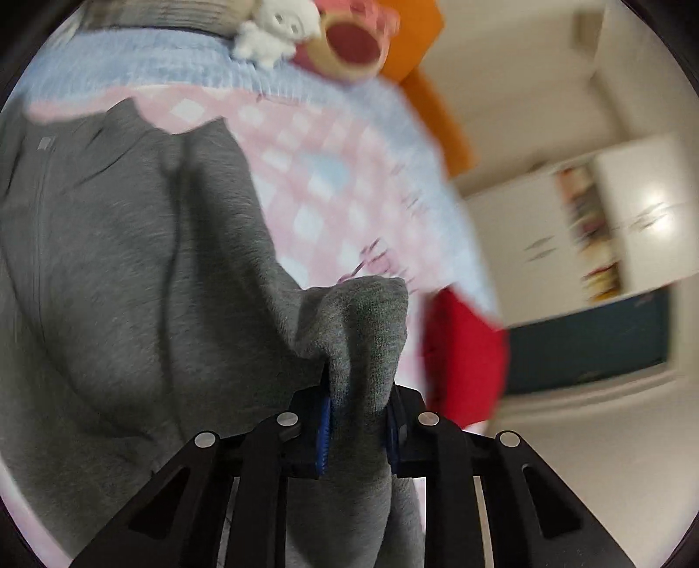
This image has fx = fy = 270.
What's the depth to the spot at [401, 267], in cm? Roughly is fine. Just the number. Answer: 44
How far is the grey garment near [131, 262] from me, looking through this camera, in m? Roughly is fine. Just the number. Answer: 0.15
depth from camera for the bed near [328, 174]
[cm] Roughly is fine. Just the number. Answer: 36
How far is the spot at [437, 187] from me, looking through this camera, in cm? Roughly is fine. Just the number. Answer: 71
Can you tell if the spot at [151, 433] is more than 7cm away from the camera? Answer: Yes
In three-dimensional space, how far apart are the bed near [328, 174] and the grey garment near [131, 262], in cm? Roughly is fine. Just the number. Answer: 30
